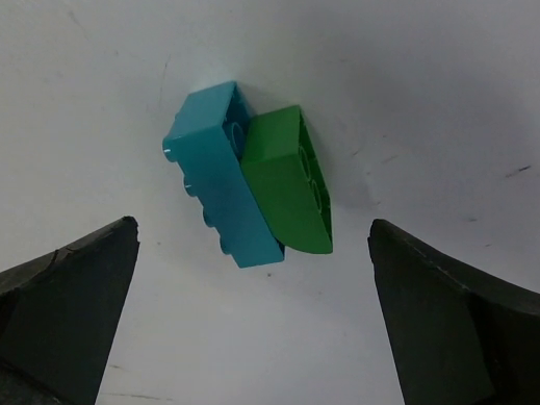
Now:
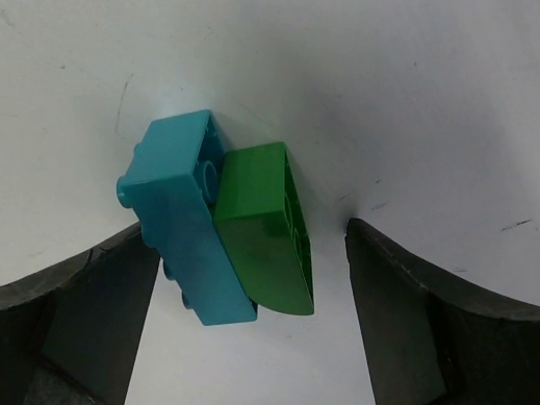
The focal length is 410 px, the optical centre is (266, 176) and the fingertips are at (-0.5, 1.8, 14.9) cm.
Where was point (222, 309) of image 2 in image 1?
[254, 252]
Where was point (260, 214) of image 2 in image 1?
[278, 157]
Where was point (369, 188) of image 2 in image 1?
[378, 144]
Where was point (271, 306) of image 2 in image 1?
[295, 246]
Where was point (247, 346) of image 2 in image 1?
[281, 300]
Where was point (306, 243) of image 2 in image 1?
[325, 196]
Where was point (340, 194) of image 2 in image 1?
[353, 150]
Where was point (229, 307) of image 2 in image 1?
[260, 249]
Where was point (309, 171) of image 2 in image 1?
[324, 131]
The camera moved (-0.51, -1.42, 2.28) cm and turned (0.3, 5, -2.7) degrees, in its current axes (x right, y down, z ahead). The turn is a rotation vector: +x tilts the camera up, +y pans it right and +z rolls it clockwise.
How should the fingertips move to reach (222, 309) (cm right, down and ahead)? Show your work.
Same point in image 1: (254, 252)
Lens distortion: small
Without the rotation = (254, 252) rotated by (-0.3, -5, 2.7) degrees = (214, 253)
Parallax in y = 253 - 309 = -56 px
Pixels from centre = 253 - 176 = 77 px
Depth = (focal length × move down - pixels from centre × move ahead) / parallax = (410 × (-1.42) - 77 × 2.28) / (-56) = (-582.2 - 175.56) / (-56) = -757.76 / (-56) = 13.5 cm
Right of the camera = (x - centre x) × depth / focal length = (222 - 266) × 13.5 / 410 = -1.4 cm
Down from the camera = (y - centre y) × depth / focal length = (309 - 176) × 13.5 / 410 = 4.4 cm
From the fingertips = (right, down, depth) - fingertips = (-1.4, 4.4, 13.5) - (-0.5, 1.8, 14.9) = (-0.9, 2.6, -1.4) cm
Is that point where the fingertips would close? maybe
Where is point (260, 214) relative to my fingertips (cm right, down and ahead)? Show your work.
Same point in image 1: (278, 157)
Lens distortion: small
Without the rotation = (278, 157) rotated by (-0.3, -5, 2.7) degrees = (243, 159)
Parallax in y = 159 - 214 = -55 px
Pixels from centre = 159 - 176 = -17 px
Depth = (focal length × move down - pixels from centre × move ahead) / parallax = (410 × (-1.42) - (-17) × 2.28) / (-55) = (-582.2 - (-38.76)) / (-55) = -543.44 / (-55) = 9.9 cm
Right of the camera = (x - centre x) × depth / focal length = (260 - 266) × 9.9 / 410 = -0.1 cm
Down from the camera = (y - centre y) × depth / focal length = (214 - 176) × 9.9 / 410 = 0.9 cm
From the fingertips = (right, down, depth) - fingertips = (-0.1, 0.9, 9.9) - (-0.5, 1.8, 14.9) = (0.4, -0.9, -5.0) cm
Is that point where the fingertips would close? no
